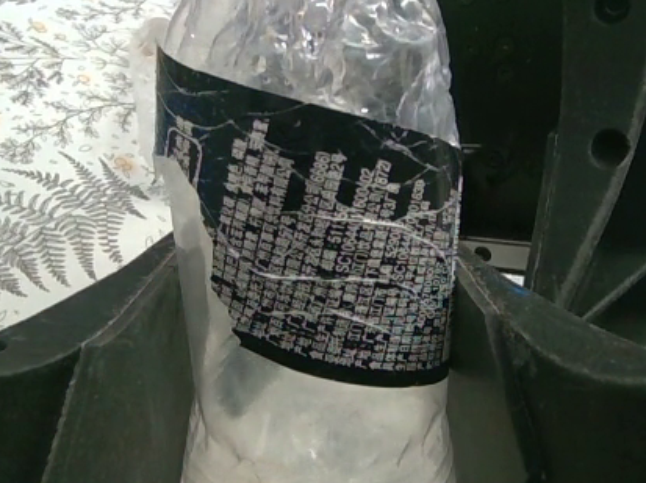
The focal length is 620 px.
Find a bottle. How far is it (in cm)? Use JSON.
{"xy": [310, 155], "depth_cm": 8.8}
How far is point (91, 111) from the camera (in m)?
0.481
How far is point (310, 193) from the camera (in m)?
0.089
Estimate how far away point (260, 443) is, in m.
0.099
